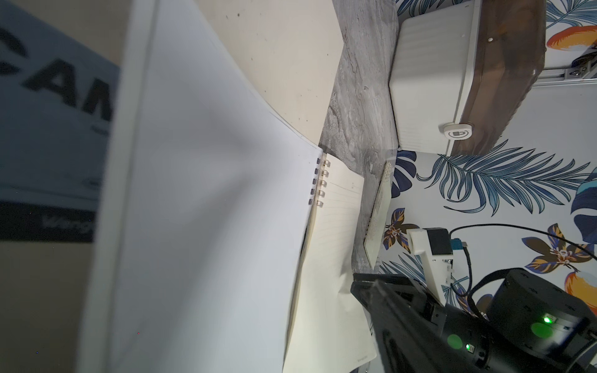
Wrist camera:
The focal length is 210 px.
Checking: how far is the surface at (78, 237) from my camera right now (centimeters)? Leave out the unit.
7.0
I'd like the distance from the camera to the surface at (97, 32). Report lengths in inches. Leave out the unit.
2.6
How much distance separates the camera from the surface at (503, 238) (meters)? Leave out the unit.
0.552
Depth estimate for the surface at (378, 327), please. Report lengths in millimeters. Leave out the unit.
92
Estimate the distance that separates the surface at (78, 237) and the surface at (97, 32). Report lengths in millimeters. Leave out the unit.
64
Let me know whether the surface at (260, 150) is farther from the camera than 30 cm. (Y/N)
N
